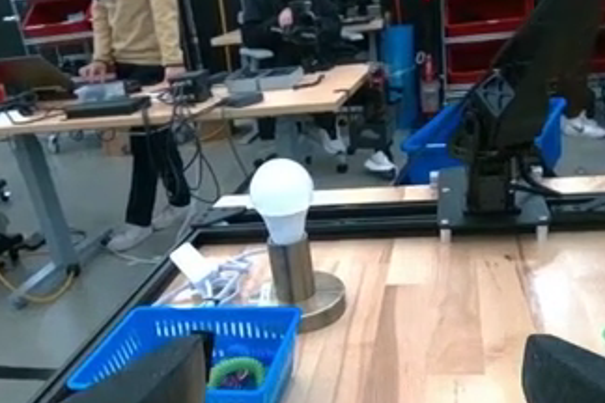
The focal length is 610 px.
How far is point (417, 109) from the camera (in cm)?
368.6
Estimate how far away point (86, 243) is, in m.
3.03
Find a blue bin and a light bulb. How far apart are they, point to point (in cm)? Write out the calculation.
Blue bin: at (254, 331), depth ≈ 50.3 cm
Light bulb: at (282, 183), depth ≈ 53.9 cm
Offset across the image ≈ 12.9 cm
Depth offset = 53.9 - 50.3 = 3.6 cm
Straight-line distance = √(offset across the image² + depth offset²) = √(12.9² + 3.6²) = 13.4 cm
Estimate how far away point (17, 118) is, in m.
2.23
